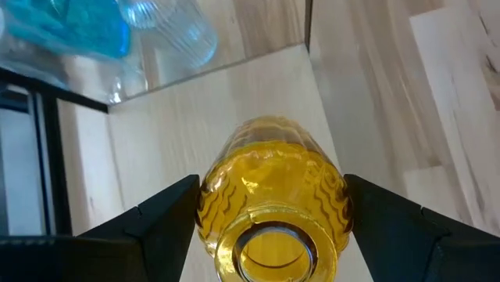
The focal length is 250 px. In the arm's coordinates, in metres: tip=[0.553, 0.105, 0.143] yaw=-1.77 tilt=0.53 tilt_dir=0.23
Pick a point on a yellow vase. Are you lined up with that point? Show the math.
Yellow vase: pixel (275, 222)
Spot straight below the gripper: (275, 187)
Gap right in the image ≈ 0.004 m
Gap up in the image ≈ -0.011 m
Image right, in the arm's axes = (cos(yaw), sin(yaw)) = (cos(-1.77), sin(-1.77)) = (-0.198, -0.980)
Image up, in the arm's axes = (-sin(yaw), cos(yaw)) = (0.980, -0.198)
Move = gap right × image right + gap up × image up = 0.004 × (-0.198, -0.980) + (-0.011) × (0.980, -0.198) = (-0.012, -0.002) m
New position = tip + move = (0.553, 0.105) + (-0.012, -0.002) = (0.541, 0.103) m
Length of the move = √((-0.012)² + (-0.002)²) = 0.012 m
Lined up (within 0.02 m)? 0.012 < 0.02, so yes
